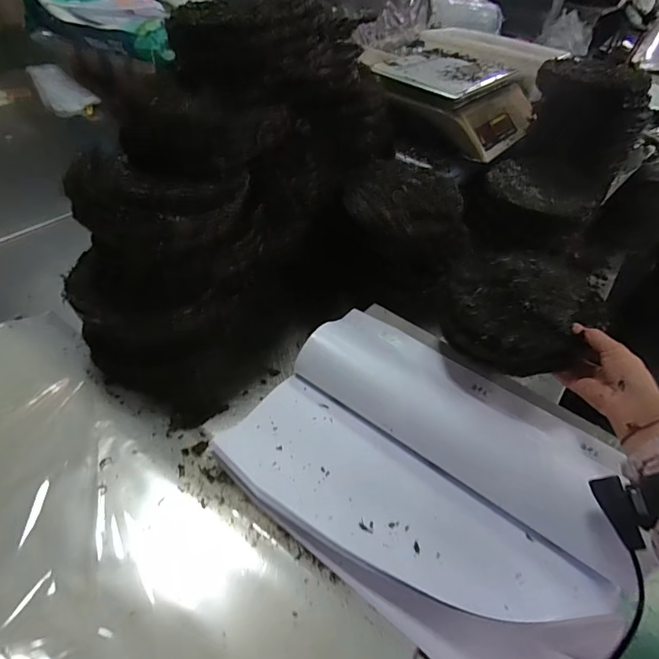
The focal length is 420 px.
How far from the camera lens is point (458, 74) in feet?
3.150

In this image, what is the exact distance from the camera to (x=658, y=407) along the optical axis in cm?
44.4

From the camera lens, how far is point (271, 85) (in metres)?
0.540

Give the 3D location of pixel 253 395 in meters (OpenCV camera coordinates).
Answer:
(-0.115, 0.099, 0.636)

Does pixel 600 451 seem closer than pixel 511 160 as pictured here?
Yes

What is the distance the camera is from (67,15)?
1.319 metres

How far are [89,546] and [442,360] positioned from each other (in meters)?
0.513

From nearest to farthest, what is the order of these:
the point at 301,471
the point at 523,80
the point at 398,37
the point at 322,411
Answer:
the point at 301,471, the point at 322,411, the point at 523,80, the point at 398,37

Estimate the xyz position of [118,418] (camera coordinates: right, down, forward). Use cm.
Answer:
(-28.3, 12.0, 56.5)

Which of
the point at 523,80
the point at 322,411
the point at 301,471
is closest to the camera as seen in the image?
the point at 301,471

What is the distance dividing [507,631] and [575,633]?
67 mm

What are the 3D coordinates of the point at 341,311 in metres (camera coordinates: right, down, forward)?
(0.023, -0.034, 0.775)

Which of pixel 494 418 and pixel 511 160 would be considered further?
pixel 511 160

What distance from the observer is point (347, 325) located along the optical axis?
66.0 centimetres

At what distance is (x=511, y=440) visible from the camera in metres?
0.549

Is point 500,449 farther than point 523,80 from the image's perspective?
No

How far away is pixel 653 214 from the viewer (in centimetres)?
114.6

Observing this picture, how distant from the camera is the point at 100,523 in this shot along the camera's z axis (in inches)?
18.46

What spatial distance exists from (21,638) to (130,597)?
91 millimetres

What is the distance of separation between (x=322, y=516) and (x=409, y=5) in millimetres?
2082

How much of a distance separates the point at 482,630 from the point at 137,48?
54.53 inches

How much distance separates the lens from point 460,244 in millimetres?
751

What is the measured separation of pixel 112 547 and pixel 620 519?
533 millimetres
